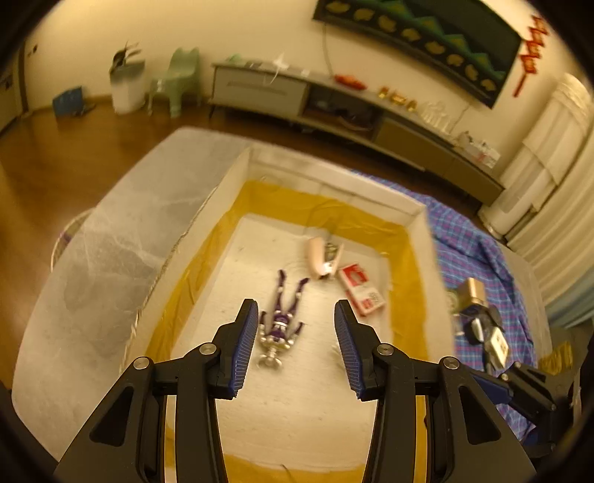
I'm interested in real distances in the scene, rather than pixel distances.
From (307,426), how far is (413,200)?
0.277m

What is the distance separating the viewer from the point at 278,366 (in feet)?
0.707

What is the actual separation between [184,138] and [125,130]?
136.9cm

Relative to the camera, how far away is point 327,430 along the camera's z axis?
7.14 inches

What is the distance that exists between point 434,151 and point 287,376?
1.529m

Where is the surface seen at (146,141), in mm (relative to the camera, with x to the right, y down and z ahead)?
(-939, -665, 1125)

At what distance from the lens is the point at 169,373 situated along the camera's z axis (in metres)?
0.066

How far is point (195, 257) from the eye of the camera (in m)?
0.177

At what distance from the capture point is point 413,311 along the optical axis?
0.215 m

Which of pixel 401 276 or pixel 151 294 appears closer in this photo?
pixel 151 294

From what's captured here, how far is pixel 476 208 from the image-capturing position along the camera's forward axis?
4.900 feet

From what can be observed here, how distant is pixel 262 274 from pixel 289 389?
5.49 inches

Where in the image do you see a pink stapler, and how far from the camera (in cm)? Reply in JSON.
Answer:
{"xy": [320, 256], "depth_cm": 28.6}

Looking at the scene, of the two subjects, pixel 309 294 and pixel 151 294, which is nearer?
pixel 151 294

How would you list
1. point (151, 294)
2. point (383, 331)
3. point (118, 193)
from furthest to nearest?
point (118, 193) → point (383, 331) → point (151, 294)

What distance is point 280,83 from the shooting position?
1098mm

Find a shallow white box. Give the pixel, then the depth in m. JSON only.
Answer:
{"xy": [237, 174], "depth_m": 0.225}

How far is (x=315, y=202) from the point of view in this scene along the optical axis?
10.91 inches

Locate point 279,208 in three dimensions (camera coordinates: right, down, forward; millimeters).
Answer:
(-18, -49, 295)
